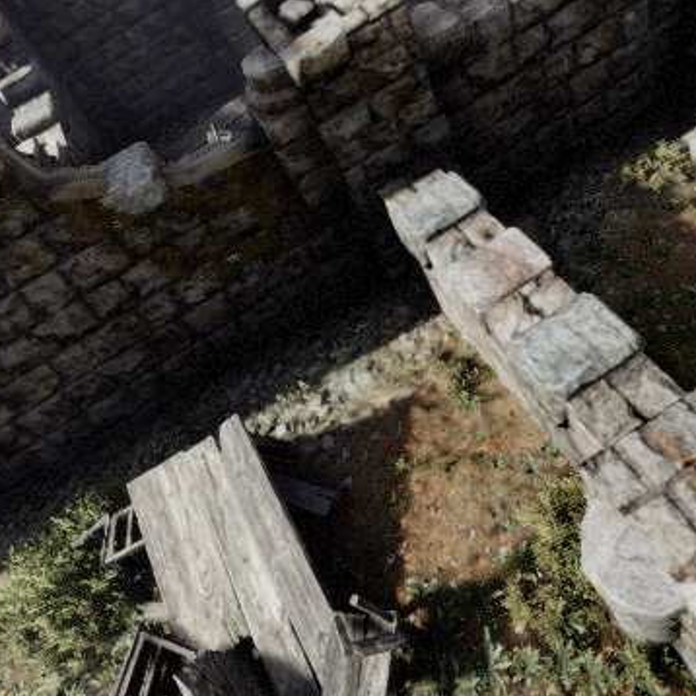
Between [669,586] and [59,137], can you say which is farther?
[59,137]

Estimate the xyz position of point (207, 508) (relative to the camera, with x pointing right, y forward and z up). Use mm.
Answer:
(-1334, 6297, -1495)

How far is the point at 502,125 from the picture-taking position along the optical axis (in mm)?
7547

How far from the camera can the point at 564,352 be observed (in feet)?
15.7

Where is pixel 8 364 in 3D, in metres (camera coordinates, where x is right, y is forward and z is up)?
(-3.77, 7.25, -0.13)

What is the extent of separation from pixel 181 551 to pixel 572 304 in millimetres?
4332

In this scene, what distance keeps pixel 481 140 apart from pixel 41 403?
6.26 metres

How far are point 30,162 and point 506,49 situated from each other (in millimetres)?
5356

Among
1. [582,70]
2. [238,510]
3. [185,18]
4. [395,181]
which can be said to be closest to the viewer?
[238,510]

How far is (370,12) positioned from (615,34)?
3.56 metres

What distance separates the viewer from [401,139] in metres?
6.74

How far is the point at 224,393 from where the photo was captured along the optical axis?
8357mm

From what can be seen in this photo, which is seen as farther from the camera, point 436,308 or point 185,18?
point 185,18

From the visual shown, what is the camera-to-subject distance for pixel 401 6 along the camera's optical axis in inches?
225

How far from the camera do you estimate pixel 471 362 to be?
706cm

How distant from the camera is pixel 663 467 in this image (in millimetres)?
4116

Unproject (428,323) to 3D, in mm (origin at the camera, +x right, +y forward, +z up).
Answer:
(1017, 7684, 337)

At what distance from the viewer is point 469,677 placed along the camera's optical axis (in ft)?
16.9

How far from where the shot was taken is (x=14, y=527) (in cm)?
831

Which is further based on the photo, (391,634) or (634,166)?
(634,166)

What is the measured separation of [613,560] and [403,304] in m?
4.62

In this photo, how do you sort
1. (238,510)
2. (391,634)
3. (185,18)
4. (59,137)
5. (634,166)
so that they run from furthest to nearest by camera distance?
(185,18)
(59,137)
(634,166)
(238,510)
(391,634)

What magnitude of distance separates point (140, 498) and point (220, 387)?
2084 mm
